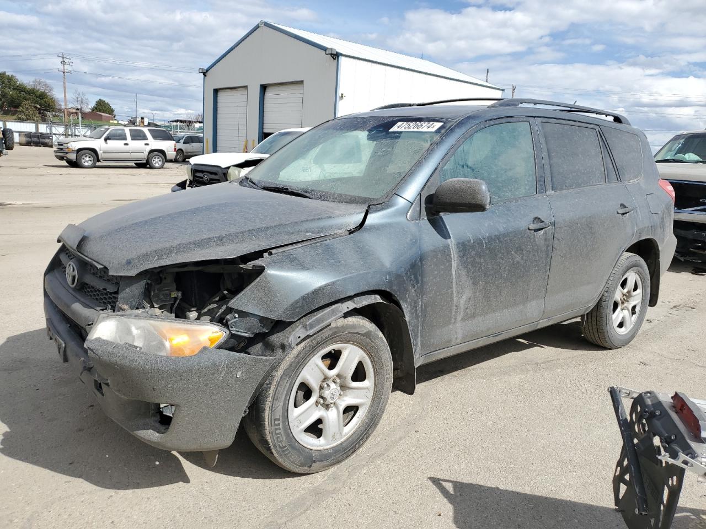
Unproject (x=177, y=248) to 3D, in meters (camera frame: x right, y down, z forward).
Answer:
(-0.81, -0.07, 2.60)

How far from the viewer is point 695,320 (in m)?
5.76

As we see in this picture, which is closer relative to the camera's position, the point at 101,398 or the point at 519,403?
the point at 101,398

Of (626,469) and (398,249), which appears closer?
(626,469)

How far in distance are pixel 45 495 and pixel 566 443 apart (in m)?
2.71

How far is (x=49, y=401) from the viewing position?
3.42 m

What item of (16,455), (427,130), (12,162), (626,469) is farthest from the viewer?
(12,162)

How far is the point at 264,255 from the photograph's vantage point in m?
2.62

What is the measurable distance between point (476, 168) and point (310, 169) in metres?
1.09

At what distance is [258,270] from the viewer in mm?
2553

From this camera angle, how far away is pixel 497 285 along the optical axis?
3.48 metres

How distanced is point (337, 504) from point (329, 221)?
136 centimetres

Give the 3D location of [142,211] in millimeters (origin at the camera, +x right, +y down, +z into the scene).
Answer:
(-1226, -309, 3277)

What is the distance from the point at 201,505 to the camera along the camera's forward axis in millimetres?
2572

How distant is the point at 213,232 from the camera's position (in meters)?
2.72

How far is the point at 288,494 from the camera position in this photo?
2.68m

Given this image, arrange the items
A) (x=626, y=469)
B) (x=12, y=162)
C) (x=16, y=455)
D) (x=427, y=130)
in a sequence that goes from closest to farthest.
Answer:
(x=626, y=469), (x=16, y=455), (x=427, y=130), (x=12, y=162)

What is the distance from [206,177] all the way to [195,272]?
7068 millimetres

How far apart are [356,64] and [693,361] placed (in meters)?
19.7

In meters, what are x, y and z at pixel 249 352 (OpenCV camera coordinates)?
(-0.46, 0.39, 2.51)

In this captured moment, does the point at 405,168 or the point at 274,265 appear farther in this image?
the point at 405,168

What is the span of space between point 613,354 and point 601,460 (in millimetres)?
1812

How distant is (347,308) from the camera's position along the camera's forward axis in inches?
107
